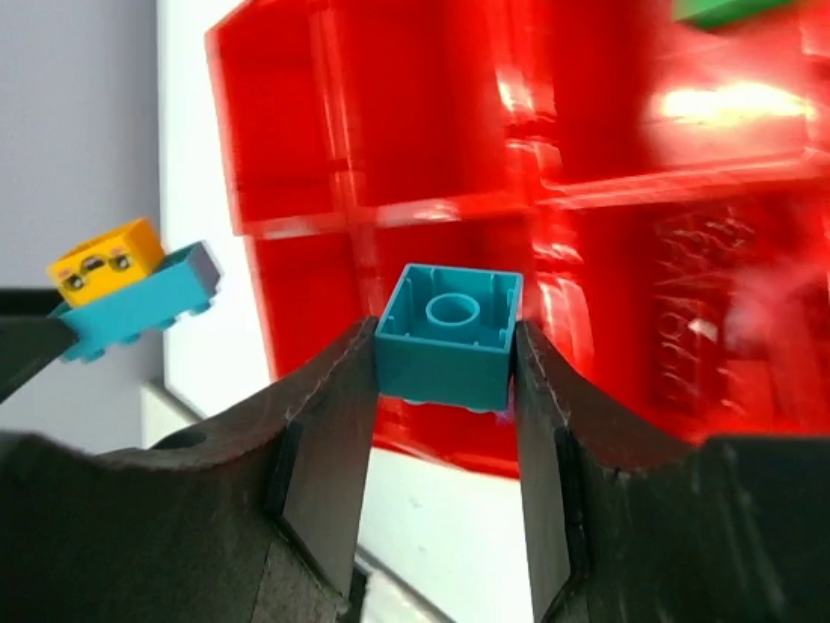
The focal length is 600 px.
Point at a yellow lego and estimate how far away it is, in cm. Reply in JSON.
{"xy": [121, 257], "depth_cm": 22.9}
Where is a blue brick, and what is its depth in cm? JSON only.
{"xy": [444, 332], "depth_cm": 14.3}
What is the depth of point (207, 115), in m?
0.555
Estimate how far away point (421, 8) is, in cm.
35.9
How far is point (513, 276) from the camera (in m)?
0.156
